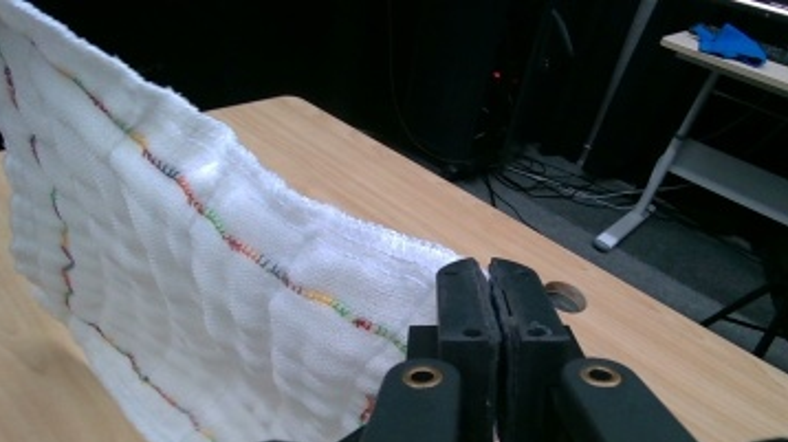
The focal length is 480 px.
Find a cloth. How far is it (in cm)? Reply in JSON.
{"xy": [725, 42], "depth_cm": 152.2}
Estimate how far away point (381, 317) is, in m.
0.123
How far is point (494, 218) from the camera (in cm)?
61.0
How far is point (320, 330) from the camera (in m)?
0.126
